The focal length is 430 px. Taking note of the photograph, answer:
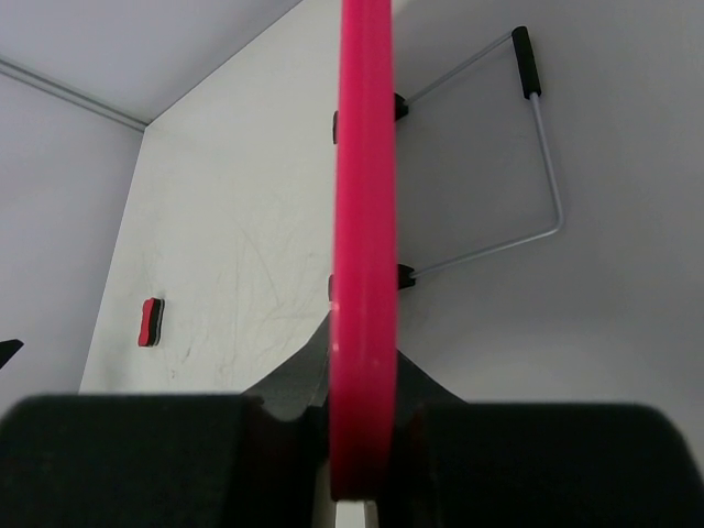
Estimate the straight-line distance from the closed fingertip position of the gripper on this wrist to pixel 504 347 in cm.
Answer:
13.8

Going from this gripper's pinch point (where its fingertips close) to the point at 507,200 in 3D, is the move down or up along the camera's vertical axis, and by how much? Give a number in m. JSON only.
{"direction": "up", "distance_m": 0.061}

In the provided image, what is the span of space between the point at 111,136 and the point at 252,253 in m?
0.732

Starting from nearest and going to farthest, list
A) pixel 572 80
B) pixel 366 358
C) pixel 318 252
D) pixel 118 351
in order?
pixel 366 358
pixel 572 80
pixel 318 252
pixel 118 351

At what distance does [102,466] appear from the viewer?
30 millimetres

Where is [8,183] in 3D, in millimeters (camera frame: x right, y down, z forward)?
(-698, -175, 860)

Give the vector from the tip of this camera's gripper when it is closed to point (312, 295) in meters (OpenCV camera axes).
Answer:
(-0.035, 0.006, 0.241)

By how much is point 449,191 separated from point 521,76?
0.087 m

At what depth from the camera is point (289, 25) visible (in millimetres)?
565

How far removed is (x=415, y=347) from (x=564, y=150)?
15.5 centimetres

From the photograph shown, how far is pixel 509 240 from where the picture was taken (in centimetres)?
26.4

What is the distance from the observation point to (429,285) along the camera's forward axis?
0.984 feet

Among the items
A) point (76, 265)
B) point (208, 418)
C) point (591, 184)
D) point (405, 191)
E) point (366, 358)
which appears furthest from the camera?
point (76, 265)

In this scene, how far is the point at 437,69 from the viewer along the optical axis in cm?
34.3

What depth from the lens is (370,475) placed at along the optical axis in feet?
0.209

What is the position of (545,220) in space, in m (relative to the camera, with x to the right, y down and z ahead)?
(0.112, -0.029, 0.250)

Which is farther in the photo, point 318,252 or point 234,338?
point 234,338

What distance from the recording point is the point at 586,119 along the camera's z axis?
0.246 metres

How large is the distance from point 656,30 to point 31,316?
42.33 inches

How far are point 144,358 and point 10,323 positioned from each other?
42.0 cm

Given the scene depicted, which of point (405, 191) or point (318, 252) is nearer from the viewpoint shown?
point (405, 191)

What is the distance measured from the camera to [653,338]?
0.655 ft

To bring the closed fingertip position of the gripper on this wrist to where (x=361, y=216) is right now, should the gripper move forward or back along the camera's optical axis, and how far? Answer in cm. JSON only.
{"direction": "back", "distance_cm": 8.3}

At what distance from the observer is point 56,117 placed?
0.917 metres

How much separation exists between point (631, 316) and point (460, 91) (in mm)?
201

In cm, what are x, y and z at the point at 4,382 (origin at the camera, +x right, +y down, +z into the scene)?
(-69.5, 22.4, 84.8)

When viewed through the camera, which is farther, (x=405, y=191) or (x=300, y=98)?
(x=300, y=98)
